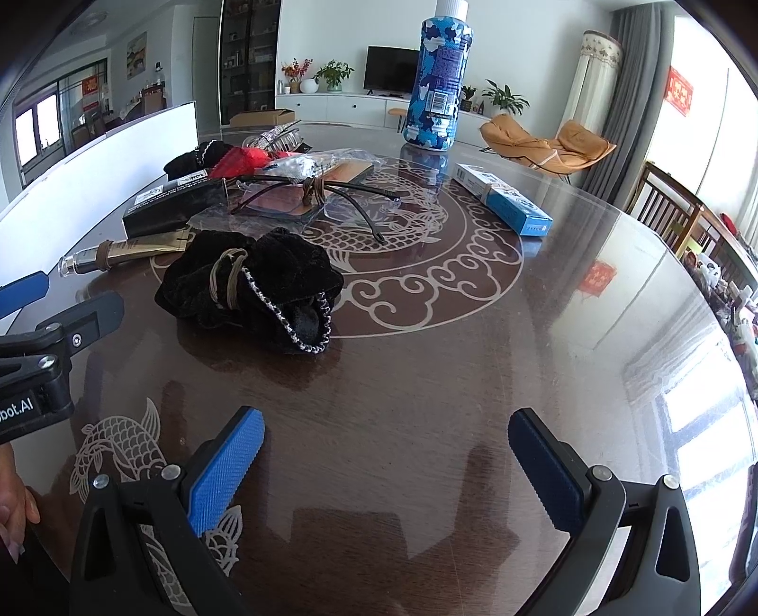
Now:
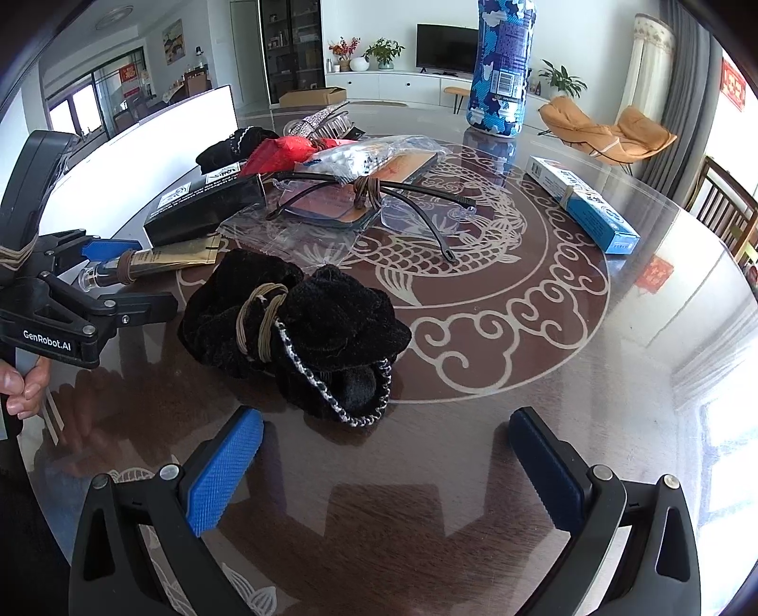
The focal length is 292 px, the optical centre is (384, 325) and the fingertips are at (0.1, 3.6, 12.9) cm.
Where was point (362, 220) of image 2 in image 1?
[308, 213]
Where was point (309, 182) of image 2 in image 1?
[266, 184]
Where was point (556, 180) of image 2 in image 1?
[477, 181]
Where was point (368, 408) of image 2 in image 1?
[314, 341]
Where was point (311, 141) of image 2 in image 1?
[267, 152]
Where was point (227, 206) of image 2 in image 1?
[194, 206]
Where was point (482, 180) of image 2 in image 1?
[412, 184]
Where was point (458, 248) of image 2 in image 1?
[387, 233]
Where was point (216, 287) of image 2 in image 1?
[191, 255]
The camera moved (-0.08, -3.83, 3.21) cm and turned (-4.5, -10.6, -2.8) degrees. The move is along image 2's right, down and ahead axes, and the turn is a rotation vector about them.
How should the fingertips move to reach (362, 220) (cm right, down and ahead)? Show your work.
Same point in image 1: (308, 213)
Lens distortion: too large to triangulate
Depth ≈ 17.9 cm
Right of the camera ≈ -1.4 cm
Down from the camera ≈ -6.8 cm
From the fingertips = (right, down, depth) − fingertips = (-1.4, -6.8, 17.9) − (0.1, 3.6, 12.9) = (-1.5, -10.4, 5.0) cm
Between the fingers? no
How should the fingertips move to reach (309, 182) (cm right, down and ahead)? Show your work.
Same point in image 1: (266, 184)
Lens distortion: too large to triangulate
Depth ≈ 17.1 cm
Right of the camera ≈ -4.9 cm
Down from the camera ≈ -9.4 cm
From the fingertips = (right, down, depth) − fingertips = (-4.9, -9.4, 17.1) − (0.1, 3.6, 12.9) = (-5.0, -13.0, 4.2) cm
Between the fingers? no
